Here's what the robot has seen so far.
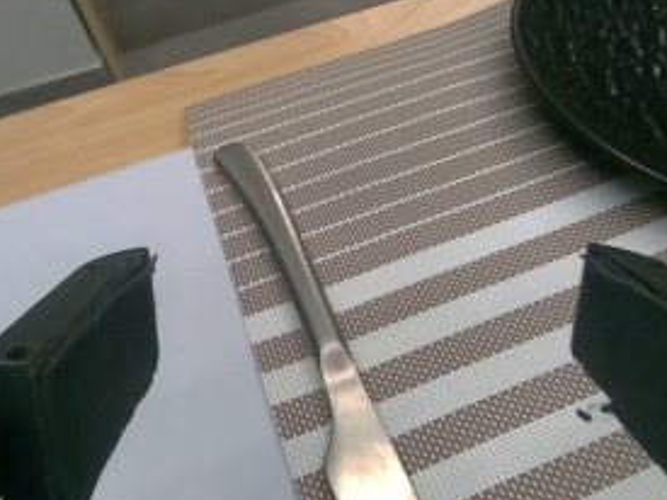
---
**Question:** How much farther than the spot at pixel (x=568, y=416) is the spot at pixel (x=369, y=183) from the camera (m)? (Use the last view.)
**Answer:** 0.059 metres

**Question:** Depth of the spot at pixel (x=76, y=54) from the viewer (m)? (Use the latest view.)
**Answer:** 1.167 metres

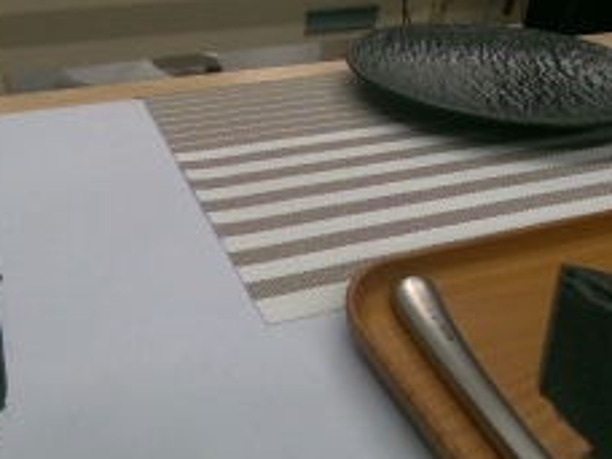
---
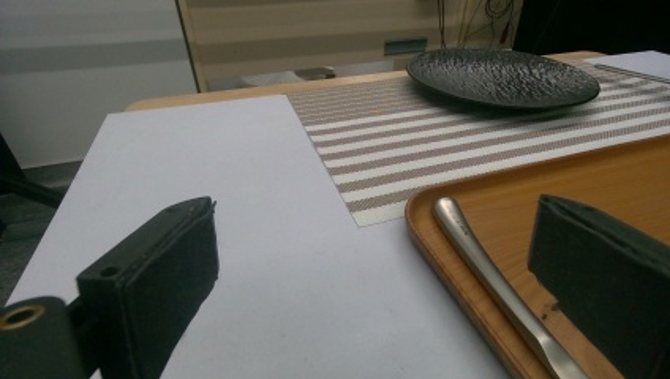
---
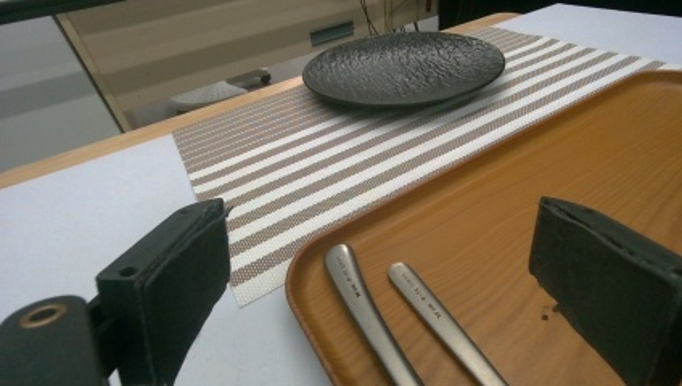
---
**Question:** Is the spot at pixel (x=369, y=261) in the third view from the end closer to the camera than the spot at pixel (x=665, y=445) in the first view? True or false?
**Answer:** False

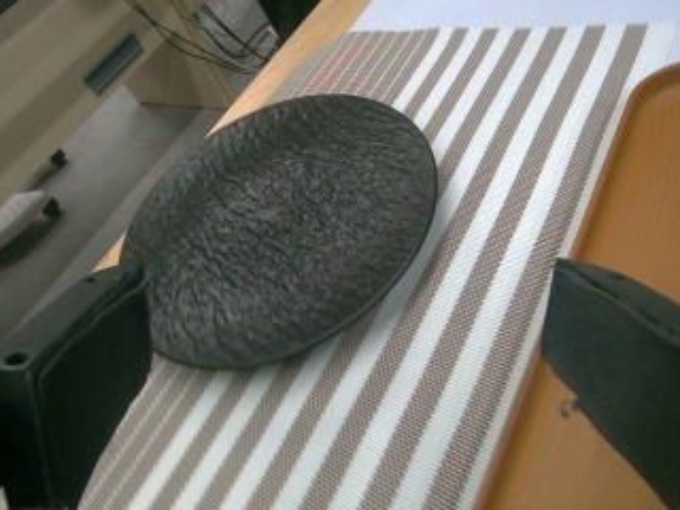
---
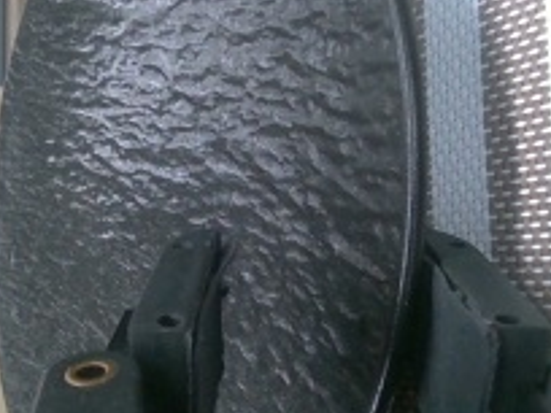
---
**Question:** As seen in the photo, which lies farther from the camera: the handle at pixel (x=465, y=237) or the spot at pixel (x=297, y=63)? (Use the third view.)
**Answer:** The spot at pixel (x=297, y=63)

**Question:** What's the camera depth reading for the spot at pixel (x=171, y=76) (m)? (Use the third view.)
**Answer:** 1.262 metres

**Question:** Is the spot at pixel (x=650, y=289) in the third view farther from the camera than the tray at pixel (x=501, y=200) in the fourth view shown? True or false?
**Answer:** False

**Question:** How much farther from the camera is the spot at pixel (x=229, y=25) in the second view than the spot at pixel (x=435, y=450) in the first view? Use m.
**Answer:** 1.330 metres

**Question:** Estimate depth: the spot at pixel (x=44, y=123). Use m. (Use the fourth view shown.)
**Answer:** 1.095 metres

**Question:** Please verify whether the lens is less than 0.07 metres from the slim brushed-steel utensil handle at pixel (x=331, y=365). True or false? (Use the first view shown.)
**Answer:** False

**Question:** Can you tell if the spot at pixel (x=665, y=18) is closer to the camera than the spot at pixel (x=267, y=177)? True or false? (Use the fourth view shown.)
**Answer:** False

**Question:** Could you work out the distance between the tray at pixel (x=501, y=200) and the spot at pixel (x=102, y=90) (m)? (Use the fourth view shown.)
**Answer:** 1.359 metres

